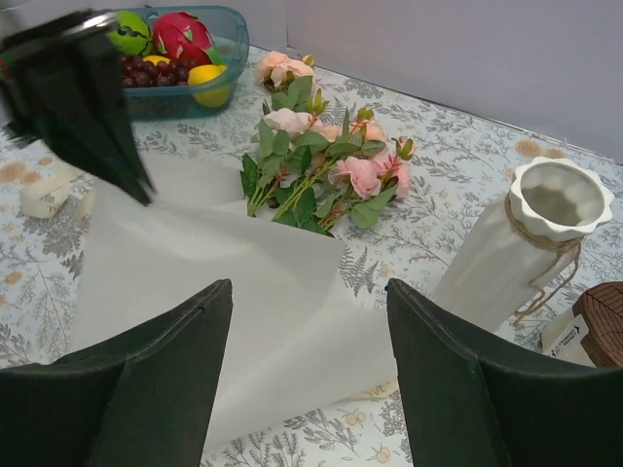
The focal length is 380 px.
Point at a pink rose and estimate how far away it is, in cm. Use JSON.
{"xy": [360, 170], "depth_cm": 51.1}
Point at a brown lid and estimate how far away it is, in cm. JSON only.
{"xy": [600, 304], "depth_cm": 36.3}
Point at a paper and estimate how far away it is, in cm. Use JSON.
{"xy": [167, 263], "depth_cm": 31.8}
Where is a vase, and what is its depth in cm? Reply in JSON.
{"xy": [527, 235], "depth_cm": 28.4}
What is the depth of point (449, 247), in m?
0.53
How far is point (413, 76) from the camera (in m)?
0.69
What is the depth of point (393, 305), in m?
0.14
